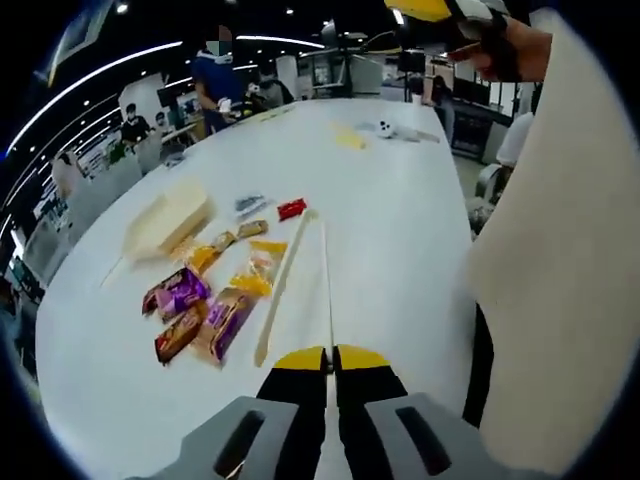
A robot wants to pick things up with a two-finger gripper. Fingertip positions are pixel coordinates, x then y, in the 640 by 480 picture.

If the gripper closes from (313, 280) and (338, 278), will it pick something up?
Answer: Yes

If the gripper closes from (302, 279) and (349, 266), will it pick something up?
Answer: Yes

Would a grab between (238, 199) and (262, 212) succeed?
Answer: Yes

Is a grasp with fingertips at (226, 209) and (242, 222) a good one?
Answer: No

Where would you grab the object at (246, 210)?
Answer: [[237, 222], [262, 192]]

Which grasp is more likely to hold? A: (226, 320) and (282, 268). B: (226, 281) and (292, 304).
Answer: B

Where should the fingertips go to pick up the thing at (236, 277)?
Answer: [[226, 281], [291, 304]]

